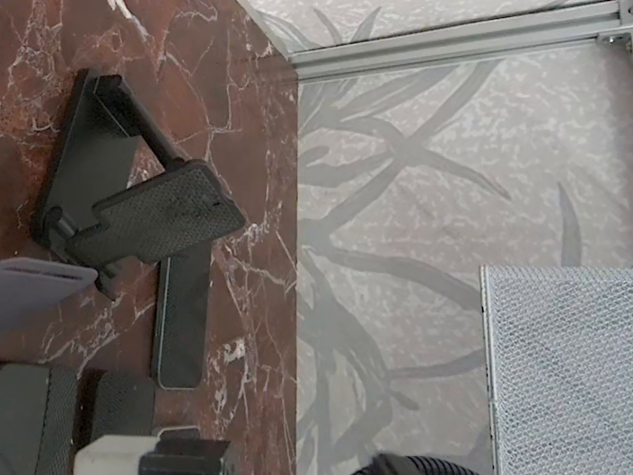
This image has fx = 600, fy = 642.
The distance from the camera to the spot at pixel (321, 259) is 0.842 meters.
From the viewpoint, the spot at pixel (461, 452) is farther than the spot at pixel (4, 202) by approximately 0.492 meters.
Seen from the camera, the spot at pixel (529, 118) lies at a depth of 0.803 meters.
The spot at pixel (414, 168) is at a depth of 0.827 meters.
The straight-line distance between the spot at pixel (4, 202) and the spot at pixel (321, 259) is 0.575 meters.
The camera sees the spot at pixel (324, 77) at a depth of 0.868 meters.
